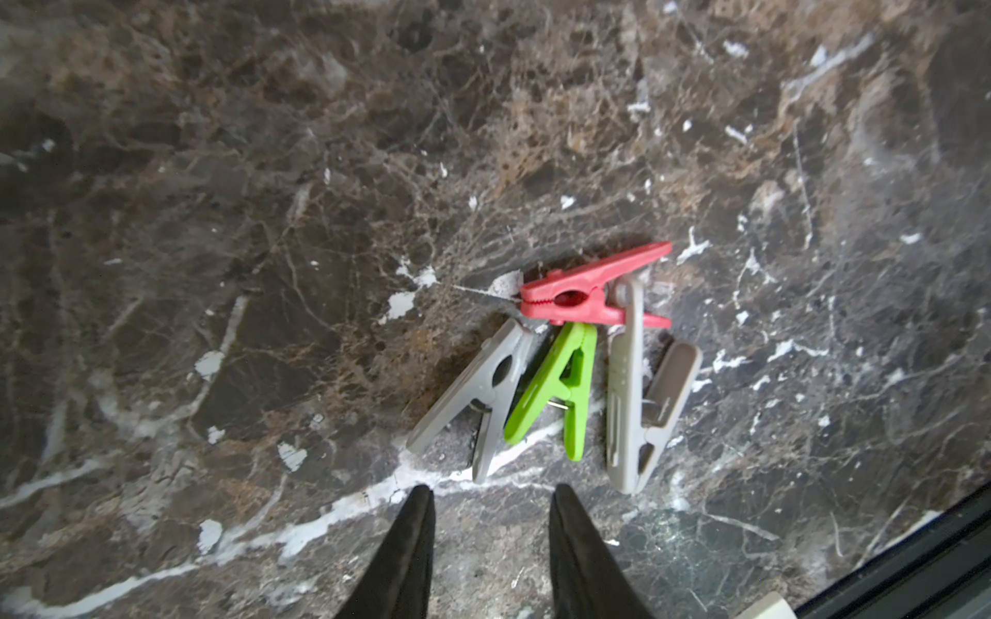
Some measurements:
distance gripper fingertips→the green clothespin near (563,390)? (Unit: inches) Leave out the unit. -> 1.8
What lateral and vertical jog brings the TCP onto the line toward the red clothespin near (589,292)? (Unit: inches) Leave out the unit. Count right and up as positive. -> (1.3, 1.6)
